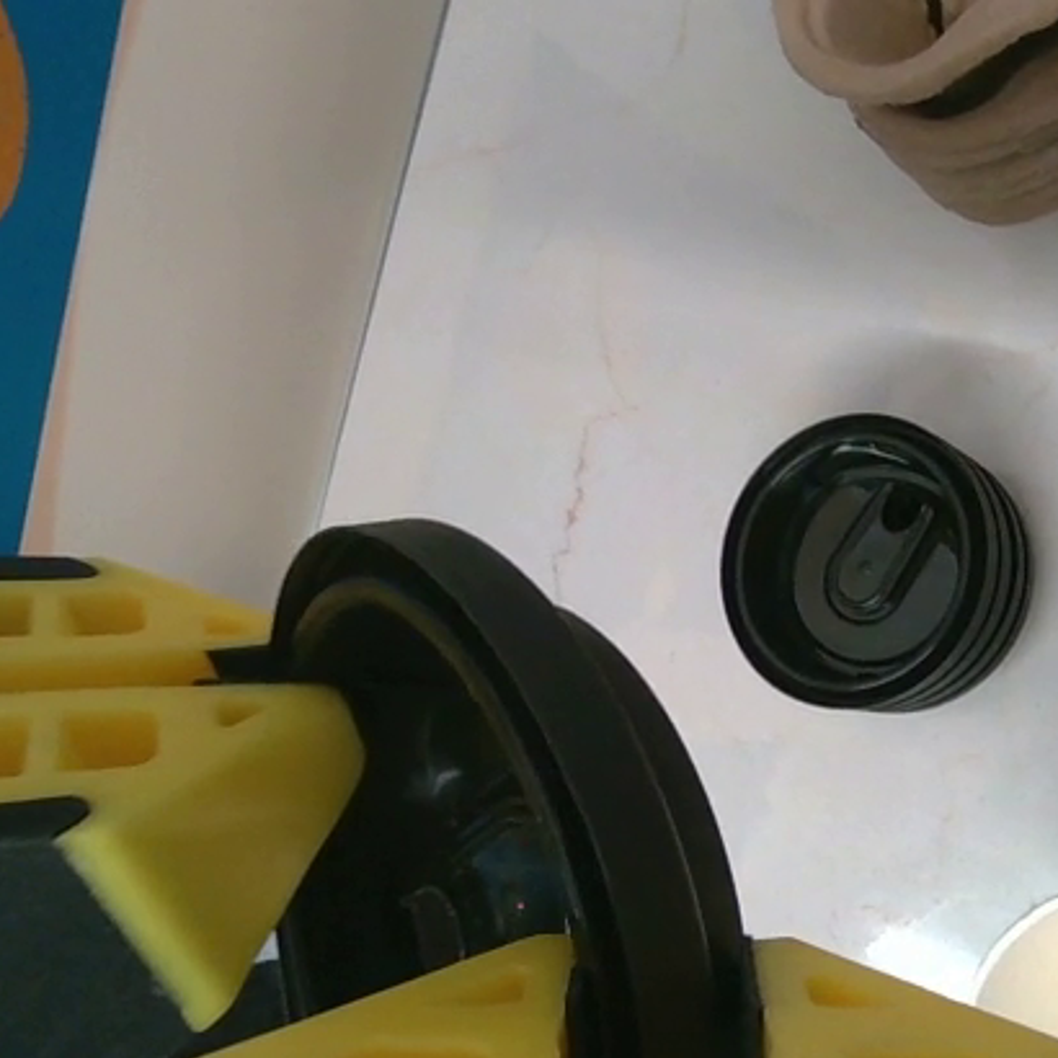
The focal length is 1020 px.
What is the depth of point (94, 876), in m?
0.10
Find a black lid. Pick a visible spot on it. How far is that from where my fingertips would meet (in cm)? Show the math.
Where the fingertips would meet: pixel (667, 982), depth ≈ 9.4 cm
Black lid: pixel (878, 556), depth ≈ 31.7 cm
Forward = object depth - fingertip depth = 31.7 - 9.4 = 22.3 cm
Right of the fingertips ≈ 6.9 cm
Down from the fingertips ≈ -5.3 cm
Distance = √(forward² + right² + down²) = √(22.3² + 6.9² + (-5.3)²) = 23.9 cm
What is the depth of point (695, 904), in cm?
8.2
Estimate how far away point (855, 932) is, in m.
0.36
